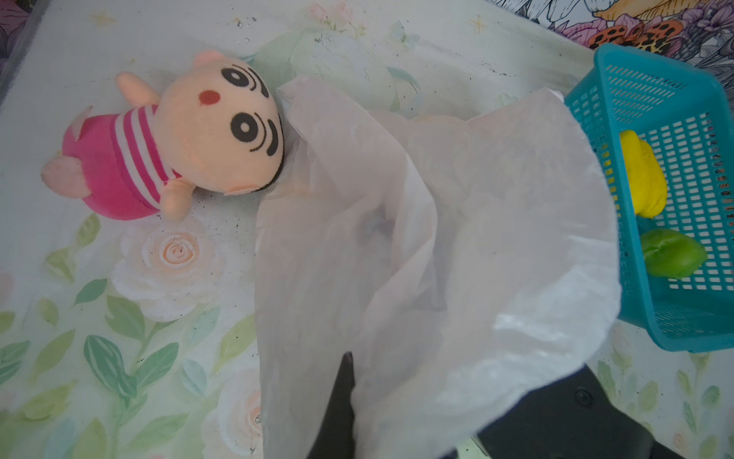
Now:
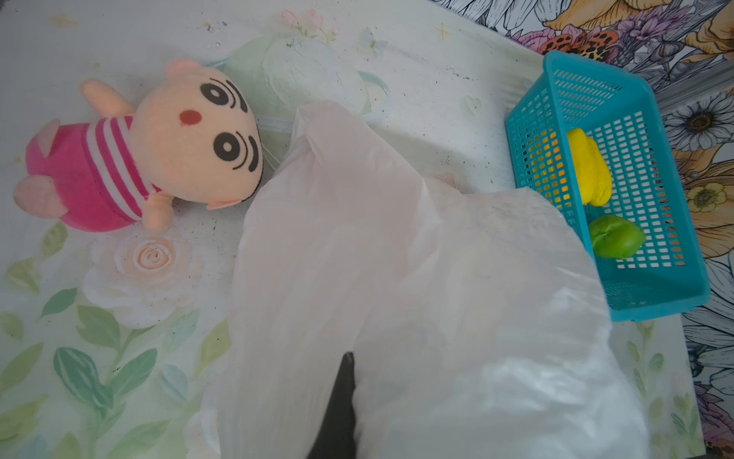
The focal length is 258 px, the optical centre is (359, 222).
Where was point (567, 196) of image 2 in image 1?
[616, 207]
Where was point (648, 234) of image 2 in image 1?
[710, 252]
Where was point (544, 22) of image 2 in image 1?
[594, 12]
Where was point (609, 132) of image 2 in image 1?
[667, 135]
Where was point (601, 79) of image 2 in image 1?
[661, 76]
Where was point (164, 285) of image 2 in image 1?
[187, 280]
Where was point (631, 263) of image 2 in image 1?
[687, 283]
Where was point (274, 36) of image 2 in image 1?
[303, 31]
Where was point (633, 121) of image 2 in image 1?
[697, 124]
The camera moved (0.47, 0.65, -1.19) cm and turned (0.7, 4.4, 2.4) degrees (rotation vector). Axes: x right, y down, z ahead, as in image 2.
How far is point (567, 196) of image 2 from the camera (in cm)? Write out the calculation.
Match in image 1: (616, 207)
Lens distortion: small
With the camera's turn undone = (616, 207) rotated by (-0.7, -4.4, -2.4) degrees = (578, 201)
Disparity in x = 578 − 567 = 11 px
Pixels from centre = 578 − 359 = 219 px
Depth = (focal length × move right − pixels from centre × move ahead) / disparity = (258 × 0.47 − 219 × (-1.19)) / 11 = (121.26 − (-260.61)) / 11 = 381.87 / 11 = 34.7 cm
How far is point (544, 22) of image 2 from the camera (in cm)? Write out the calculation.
Match in image 1: (594, 12)
Lens distortion: small, but non-square pixels can throw off triangulation
Depth ≈ 50.0 cm
